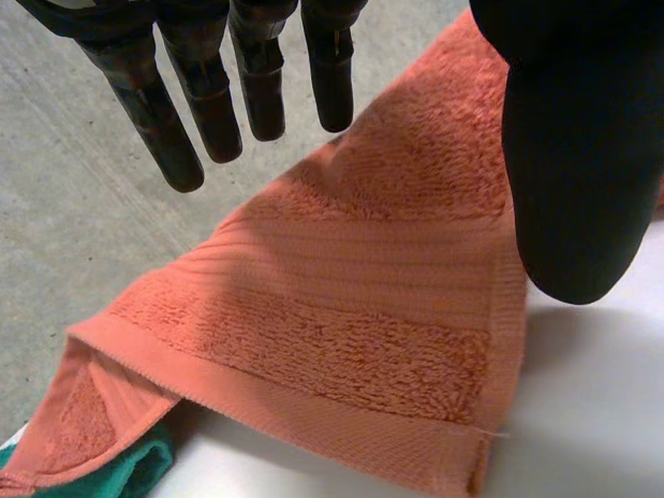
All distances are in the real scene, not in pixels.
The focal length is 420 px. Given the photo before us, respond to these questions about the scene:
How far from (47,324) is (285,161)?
0.348 metres

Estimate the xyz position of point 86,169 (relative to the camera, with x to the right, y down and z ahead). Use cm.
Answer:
(-27.1, -8.8, 46.3)

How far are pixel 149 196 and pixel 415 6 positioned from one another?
600mm

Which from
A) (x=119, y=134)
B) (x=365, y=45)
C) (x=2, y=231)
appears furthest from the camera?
(x=365, y=45)

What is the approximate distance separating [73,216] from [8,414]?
0.677ft

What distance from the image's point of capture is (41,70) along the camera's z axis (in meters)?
0.446

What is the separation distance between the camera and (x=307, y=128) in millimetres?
625

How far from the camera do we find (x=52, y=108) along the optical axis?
1.470ft

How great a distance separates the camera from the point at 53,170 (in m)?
0.445

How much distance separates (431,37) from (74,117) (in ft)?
2.066

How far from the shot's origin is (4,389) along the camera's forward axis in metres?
0.412

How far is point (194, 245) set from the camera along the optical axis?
0.524m

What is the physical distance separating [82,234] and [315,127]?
348mm

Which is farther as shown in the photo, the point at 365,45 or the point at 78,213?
the point at 365,45

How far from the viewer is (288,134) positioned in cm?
60.7

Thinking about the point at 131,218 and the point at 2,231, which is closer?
the point at 2,231

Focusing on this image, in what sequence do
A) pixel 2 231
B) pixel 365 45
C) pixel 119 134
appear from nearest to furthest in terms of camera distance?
pixel 2 231 → pixel 119 134 → pixel 365 45

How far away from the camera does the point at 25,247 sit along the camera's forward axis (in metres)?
0.428

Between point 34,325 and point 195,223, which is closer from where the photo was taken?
point 34,325

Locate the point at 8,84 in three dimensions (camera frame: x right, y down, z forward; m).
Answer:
(-0.330, -0.168, 0.429)

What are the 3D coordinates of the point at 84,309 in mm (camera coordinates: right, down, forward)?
(-267, 66, 453)

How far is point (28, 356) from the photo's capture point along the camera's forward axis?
16.67 inches
